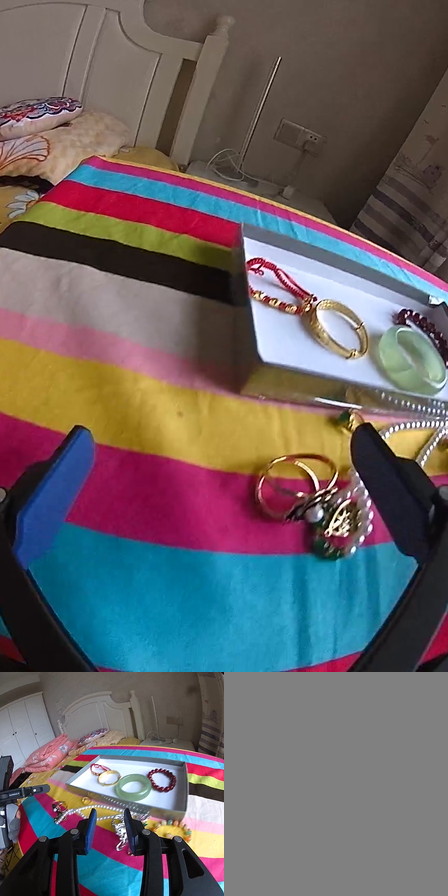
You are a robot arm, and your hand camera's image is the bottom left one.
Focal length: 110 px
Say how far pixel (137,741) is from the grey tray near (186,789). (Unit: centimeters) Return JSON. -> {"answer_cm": 95.7}
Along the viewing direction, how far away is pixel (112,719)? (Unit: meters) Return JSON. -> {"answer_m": 1.107}
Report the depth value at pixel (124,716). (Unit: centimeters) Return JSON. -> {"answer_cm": 101.8}
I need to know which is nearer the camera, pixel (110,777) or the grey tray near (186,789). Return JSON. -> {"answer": "grey tray near (186,789)"}
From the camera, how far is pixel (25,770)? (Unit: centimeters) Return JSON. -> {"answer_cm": 112.8}
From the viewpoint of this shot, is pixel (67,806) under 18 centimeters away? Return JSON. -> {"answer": false}
